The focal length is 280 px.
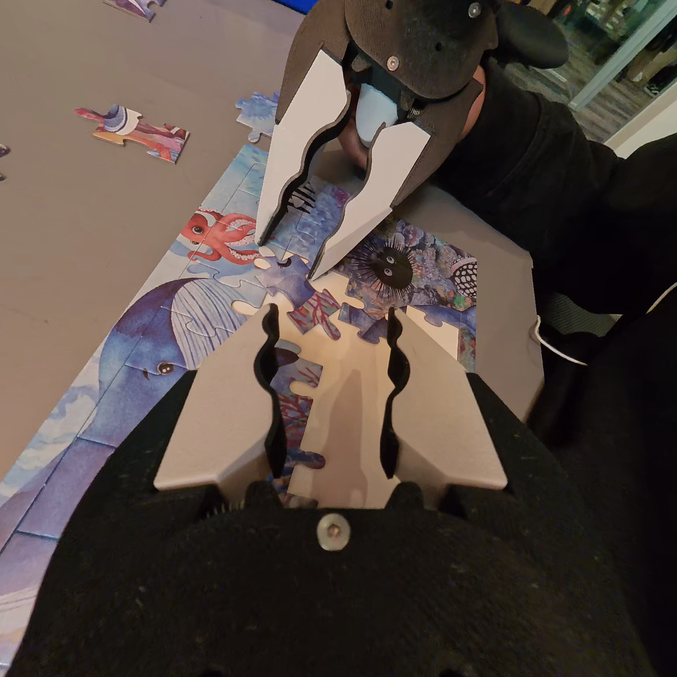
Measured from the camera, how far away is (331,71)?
0.145 metres

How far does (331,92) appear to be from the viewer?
0.148 meters

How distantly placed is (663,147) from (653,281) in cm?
11.0

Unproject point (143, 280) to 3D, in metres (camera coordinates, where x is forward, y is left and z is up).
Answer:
(0.155, 0.106, 0.032)

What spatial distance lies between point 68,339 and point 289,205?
0.152m

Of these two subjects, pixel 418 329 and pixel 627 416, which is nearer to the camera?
pixel 418 329

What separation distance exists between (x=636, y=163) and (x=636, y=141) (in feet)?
9.014

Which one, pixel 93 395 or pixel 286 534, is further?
pixel 93 395

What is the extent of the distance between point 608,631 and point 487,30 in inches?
8.57

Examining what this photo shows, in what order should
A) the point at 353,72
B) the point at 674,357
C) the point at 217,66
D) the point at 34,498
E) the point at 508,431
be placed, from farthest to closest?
1. the point at 217,66
2. the point at 674,357
3. the point at 353,72
4. the point at 34,498
5. the point at 508,431

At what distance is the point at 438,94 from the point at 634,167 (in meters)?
0.229

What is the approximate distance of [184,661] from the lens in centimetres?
3.7

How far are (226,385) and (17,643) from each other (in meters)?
0.115

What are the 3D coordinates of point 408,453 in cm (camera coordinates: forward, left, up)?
(6.9, -1.7, -2.8)

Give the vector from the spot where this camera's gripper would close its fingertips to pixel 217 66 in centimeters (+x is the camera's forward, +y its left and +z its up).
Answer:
(8.9, 10.3, 21.7)

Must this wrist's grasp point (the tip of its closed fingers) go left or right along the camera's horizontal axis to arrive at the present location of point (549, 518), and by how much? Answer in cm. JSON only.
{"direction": "right", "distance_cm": 4.1}

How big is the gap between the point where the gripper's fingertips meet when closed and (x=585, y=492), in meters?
0.172

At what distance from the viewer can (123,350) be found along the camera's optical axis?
13.9 centimetres

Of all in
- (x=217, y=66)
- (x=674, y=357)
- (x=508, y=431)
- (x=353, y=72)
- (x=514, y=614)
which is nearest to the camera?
(x=514, y=614)

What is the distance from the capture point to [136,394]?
0.134 meters

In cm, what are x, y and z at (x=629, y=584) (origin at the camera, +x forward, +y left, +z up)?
(13.6, -14.0, -11.8)

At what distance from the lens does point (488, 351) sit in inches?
8.67

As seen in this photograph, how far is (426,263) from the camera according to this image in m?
0.234

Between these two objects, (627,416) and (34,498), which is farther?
(627,416)

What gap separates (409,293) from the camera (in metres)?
0.214

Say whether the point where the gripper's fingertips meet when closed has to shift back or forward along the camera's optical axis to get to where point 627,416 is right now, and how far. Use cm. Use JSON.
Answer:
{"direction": "forward", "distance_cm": 2.1}

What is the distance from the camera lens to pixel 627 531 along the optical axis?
0.146m
